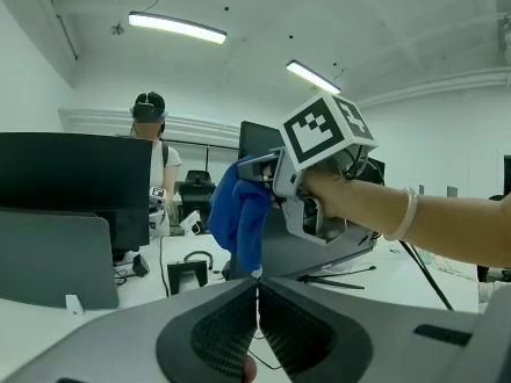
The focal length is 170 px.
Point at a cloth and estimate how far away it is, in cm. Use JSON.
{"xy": [238, 212], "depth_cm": 27.3}
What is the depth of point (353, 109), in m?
0.172
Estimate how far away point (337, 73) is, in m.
2.863
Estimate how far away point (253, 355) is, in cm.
30.1
